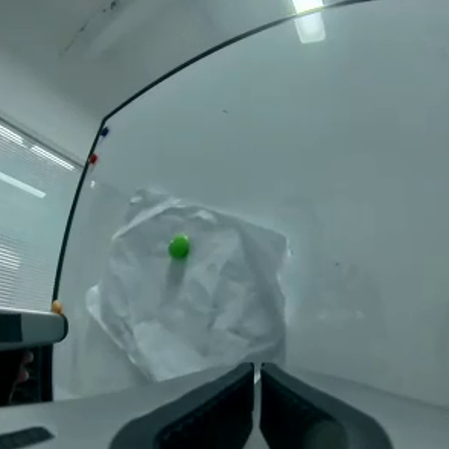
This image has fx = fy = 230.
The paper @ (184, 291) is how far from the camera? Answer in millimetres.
around 249 mm

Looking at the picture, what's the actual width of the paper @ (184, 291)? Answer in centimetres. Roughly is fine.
around 20 cm

